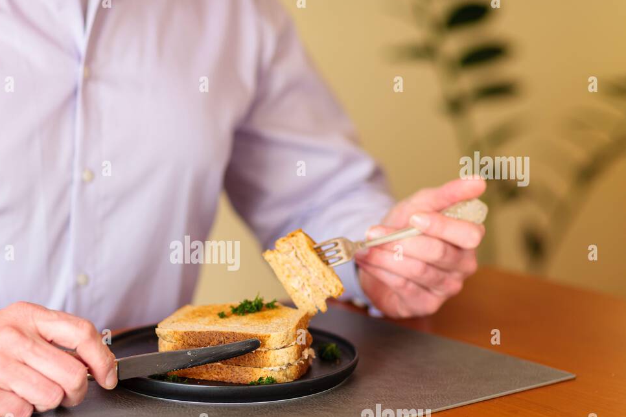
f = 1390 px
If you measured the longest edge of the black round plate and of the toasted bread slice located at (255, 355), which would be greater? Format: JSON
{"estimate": "black round plate"}
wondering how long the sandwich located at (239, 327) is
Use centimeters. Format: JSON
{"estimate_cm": 12.9}
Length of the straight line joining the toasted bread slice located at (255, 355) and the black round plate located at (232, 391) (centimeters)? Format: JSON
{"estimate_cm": 5.8}
